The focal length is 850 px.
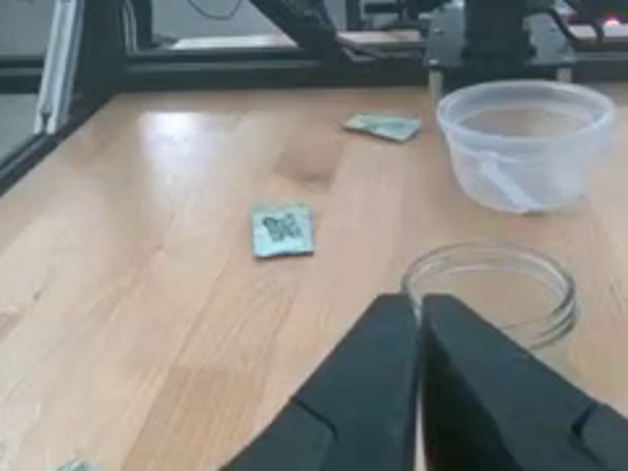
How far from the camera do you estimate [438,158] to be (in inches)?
22.58

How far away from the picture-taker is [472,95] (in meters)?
0.536

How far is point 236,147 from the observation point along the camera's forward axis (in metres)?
0.622

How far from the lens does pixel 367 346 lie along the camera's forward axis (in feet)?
0.291

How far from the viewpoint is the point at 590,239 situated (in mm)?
461

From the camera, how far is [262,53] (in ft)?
2.526

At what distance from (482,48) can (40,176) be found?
14.47 inches

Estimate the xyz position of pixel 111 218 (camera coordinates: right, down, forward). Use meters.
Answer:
(-0.125, -0.011, 0.530)

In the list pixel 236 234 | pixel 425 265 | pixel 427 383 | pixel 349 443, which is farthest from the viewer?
pixel 236 234

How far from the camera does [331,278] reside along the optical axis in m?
0.447

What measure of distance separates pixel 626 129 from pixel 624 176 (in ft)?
0.276

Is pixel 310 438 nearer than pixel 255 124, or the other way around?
pixel 310 438

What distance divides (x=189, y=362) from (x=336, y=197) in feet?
0.590

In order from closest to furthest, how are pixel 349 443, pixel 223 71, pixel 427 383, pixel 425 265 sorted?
pixel 349 443, pixel 427 383, pixel 425 265, pixel 223 71

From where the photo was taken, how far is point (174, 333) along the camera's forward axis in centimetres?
41.0

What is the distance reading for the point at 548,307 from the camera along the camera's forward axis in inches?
13.53

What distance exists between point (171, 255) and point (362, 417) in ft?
1.370

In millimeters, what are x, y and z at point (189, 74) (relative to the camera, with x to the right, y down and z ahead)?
(-110, -143, 753)

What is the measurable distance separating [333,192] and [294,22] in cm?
23.6

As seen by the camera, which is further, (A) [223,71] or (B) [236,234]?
(A) [223,71]

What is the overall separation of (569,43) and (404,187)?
0.268 meters

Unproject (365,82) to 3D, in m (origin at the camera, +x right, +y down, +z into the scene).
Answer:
(0.044, -0.132, 0.726)
